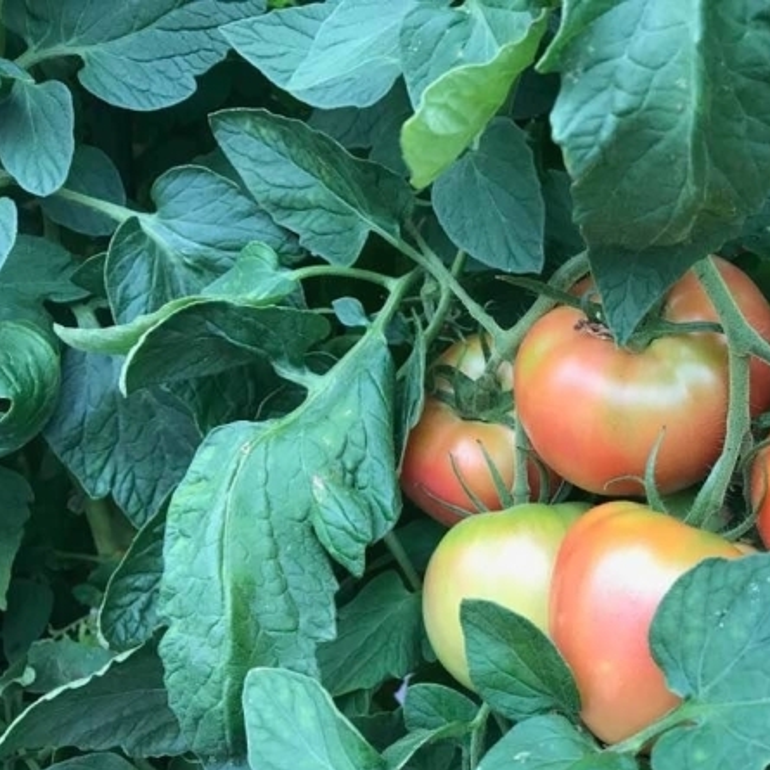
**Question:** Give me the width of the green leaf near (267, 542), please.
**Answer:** 2.1 inches

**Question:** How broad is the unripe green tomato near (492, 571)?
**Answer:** 2.2 inches

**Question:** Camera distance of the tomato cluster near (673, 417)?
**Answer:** 19.2 inches

